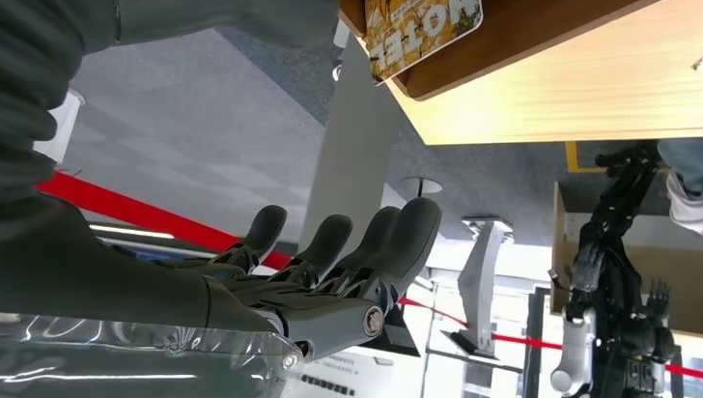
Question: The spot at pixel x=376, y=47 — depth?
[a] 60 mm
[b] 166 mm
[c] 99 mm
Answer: b

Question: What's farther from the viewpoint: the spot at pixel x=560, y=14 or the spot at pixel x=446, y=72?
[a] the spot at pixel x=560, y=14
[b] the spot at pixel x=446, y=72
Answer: b

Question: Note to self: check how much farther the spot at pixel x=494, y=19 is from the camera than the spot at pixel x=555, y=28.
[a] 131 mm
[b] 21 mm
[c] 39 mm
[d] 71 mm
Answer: b

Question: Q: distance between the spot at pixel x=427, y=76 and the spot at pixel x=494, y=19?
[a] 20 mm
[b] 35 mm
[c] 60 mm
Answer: b

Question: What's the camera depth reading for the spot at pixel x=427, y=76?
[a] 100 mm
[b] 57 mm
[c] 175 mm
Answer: c

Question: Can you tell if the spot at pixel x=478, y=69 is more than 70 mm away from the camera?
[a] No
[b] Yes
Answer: b

